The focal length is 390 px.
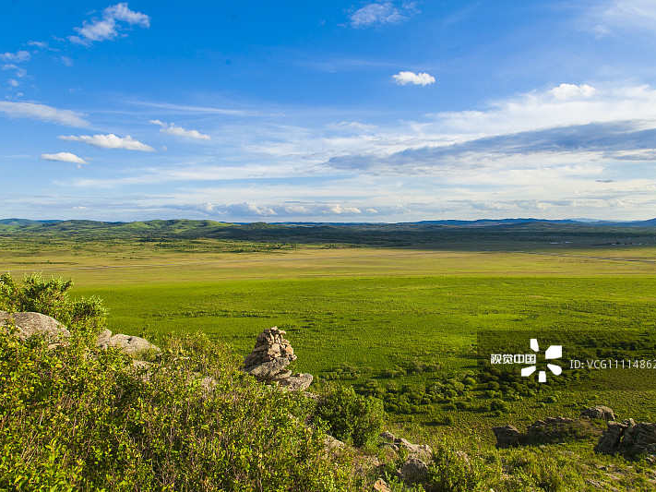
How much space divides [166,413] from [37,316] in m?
17.1

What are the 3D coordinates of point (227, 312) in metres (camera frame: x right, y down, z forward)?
(-18.03, 12.02, 69.36)

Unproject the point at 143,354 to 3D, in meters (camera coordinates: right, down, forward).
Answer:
(-13.22, 7.78, 27.74)

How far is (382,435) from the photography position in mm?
26371

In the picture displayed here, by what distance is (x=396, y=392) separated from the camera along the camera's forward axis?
35986 mm

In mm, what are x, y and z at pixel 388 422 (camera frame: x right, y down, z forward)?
(4835, 14039, 30647)

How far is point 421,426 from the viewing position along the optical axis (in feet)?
98.4

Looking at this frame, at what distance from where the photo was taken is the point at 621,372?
38841 millimetres

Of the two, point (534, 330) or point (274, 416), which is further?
point (534, 330)

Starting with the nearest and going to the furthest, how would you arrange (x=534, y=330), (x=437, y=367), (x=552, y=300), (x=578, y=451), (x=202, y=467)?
(x=202, y=467) → (x=578, y=451) → (x=437, y=367) → (x=534, y=330) → (x=552, y=300)

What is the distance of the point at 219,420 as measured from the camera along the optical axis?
599 inches

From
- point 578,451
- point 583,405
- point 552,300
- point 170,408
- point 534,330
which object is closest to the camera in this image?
point 170,408

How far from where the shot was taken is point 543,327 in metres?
55.6

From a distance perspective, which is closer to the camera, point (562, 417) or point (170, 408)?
point (170, 408)

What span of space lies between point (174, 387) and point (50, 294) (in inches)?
1120

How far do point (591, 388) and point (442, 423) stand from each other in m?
16.4

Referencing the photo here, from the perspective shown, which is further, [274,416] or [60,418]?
[274,416]

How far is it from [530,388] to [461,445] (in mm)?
14484

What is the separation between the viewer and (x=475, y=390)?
35990 millimetres

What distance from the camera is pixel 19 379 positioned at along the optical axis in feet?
46.7

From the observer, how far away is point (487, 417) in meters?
31.1

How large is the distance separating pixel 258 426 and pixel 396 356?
32.6 meters

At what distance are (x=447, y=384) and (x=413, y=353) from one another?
31.8 ft
